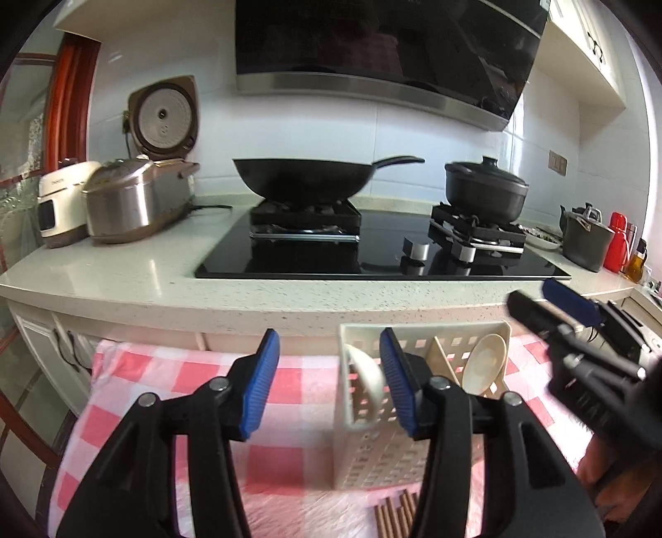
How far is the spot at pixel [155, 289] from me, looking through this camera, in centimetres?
about 29.7 centimetres
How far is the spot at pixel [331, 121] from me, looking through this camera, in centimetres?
about 71.5 centimetres
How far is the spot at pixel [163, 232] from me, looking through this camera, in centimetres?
about 51.9 centimetres
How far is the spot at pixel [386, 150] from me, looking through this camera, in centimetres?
about 77.3 centimetres
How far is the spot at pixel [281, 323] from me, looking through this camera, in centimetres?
about 28.8 centimetres
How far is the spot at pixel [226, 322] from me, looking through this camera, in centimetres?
about 28.3 centimetres
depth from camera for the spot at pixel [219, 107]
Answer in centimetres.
about 65.1 centimetres
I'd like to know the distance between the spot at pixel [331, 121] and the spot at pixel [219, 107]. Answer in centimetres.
about 37.4 centimetres
